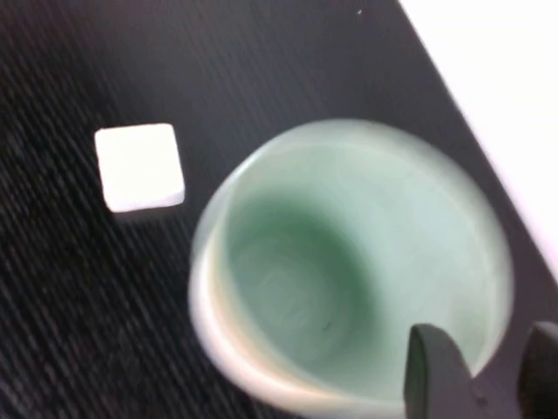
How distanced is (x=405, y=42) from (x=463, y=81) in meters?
0.044

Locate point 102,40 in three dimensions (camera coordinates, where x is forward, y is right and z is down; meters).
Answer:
(0.292, -0.093, -0.097)

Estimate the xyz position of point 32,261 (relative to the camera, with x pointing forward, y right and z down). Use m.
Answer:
(0.260, -0.117, 0.022)

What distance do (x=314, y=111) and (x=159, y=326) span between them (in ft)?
0.492

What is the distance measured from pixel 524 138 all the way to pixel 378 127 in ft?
0.314

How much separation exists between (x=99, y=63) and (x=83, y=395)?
17.3cm

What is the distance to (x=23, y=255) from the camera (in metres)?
0.259

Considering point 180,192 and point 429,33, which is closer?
point 180,192

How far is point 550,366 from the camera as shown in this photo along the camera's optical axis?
10.5cm

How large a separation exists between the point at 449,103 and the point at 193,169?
0.167 m

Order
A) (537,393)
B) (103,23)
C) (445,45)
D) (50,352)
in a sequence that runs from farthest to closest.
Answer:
1. (445,45)
2. (103,23)
3. (50,352)
4. (537,393)

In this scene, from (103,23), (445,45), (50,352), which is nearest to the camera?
(50,352)

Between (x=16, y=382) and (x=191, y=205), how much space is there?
0.118 m

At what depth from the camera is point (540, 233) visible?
1.072 feet

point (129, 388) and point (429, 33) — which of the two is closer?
point (129, 388)

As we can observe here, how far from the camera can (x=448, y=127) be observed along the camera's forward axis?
0.330 metres

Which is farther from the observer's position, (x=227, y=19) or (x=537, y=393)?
(x=227, y=19)

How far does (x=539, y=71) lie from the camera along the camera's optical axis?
0.340m

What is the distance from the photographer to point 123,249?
271mm

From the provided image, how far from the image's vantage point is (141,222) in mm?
276

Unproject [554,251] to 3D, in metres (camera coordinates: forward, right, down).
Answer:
(0.328, 0.174, 0.022)

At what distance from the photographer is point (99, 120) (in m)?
0.281

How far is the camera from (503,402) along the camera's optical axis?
30.3 centimetres
